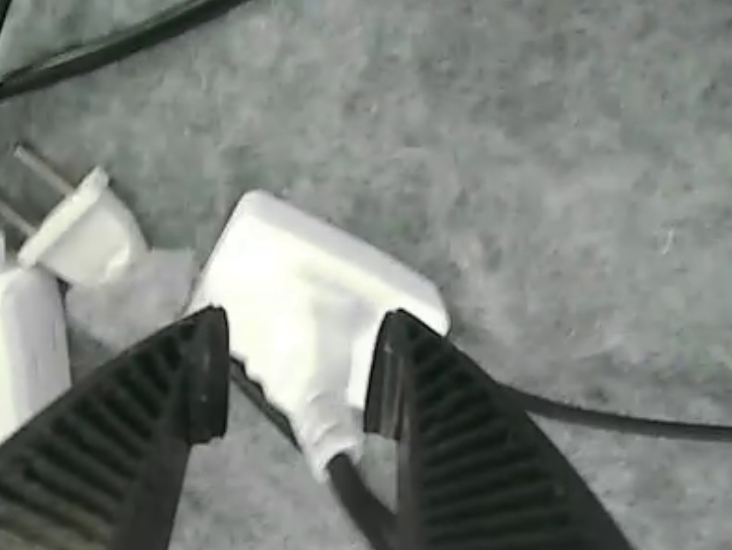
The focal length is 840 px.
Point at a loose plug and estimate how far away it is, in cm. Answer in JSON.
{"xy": [79, 224], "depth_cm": 17.4}
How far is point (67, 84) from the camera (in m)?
0.175
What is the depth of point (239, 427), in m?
0.201
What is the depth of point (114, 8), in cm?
17.0
